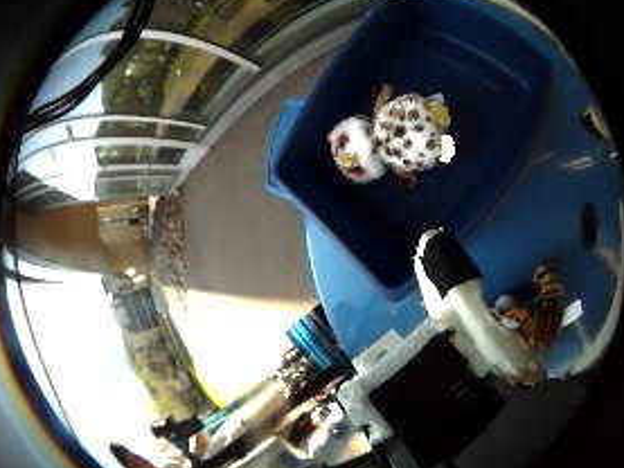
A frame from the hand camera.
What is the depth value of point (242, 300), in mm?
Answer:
2014 millimeters
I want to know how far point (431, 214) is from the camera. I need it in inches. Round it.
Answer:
8 inches
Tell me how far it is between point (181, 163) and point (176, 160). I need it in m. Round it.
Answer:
0.14 meters
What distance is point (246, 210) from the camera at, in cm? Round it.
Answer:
170 centimeters
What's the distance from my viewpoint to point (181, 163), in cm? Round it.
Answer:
229 centimeters
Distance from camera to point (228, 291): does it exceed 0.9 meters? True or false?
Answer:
true
